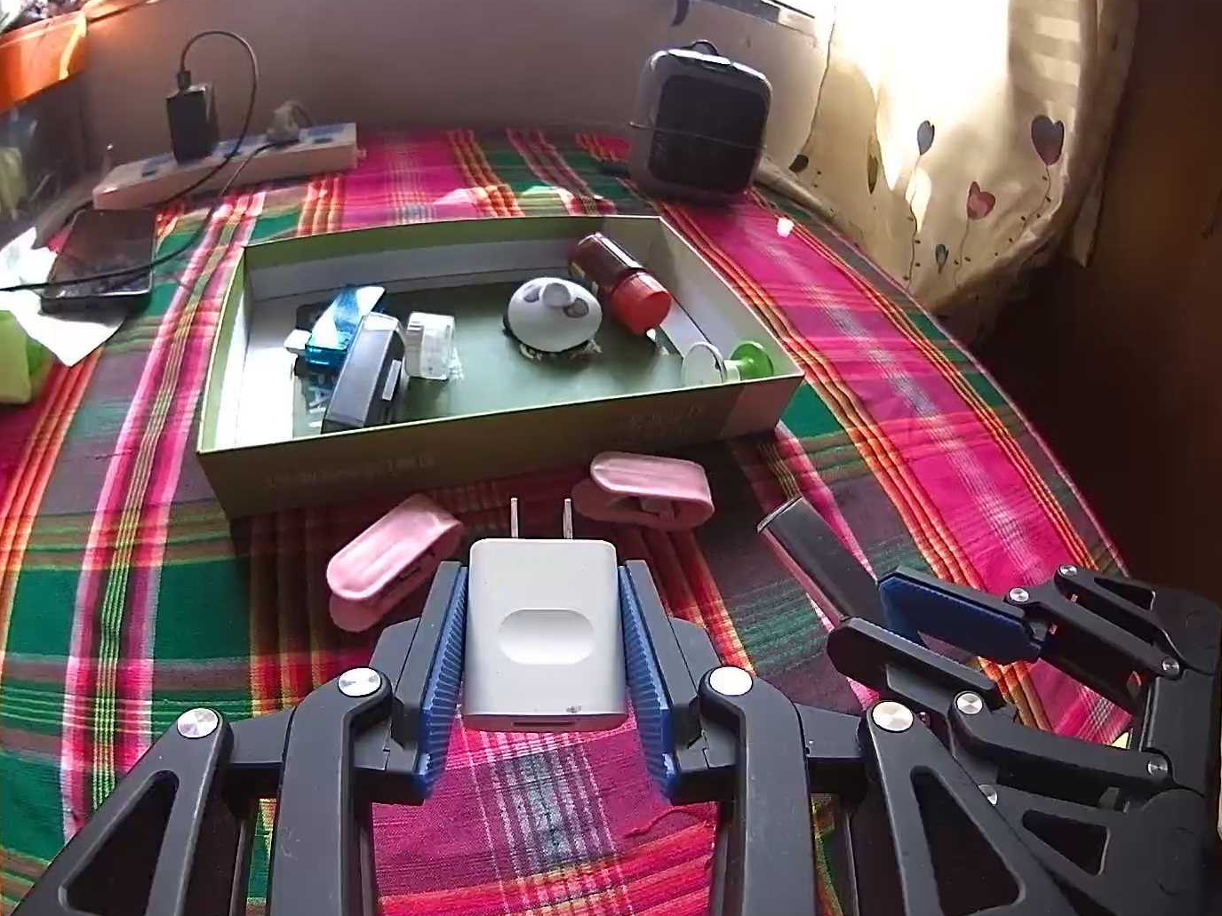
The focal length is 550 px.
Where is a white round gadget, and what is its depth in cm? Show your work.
Pixel: (551, 314)
Edges: (512, 295), (594, 336)
Size in the image = sqrt((594 - 512)^2 + (336 - 295)^2) = 92 px
Actual size: about 4.5 cm
Distance from the camera = focal length * actual size / size in the image = 550 * 4.5 / 92 = 26.9 cm
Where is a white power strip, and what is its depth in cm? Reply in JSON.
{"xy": [324, 147], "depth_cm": 39.1}
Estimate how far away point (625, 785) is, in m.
0.133
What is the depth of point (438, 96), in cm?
51.0
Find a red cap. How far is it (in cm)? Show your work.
Pixel: (640, 303)
Edges: (620, 323), (659, 283)
Size in the image = sqrt((659 - 620)^2 + (323 - 283)^2) = 56 px
Actual size: about 2.8 cm
Distance from the camera = focal length * actual size / size in the image = 550 * 2.8 / 56 = 27.5 cm
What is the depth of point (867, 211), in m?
0.543
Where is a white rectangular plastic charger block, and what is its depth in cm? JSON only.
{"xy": [541, 608], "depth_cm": 10.5}
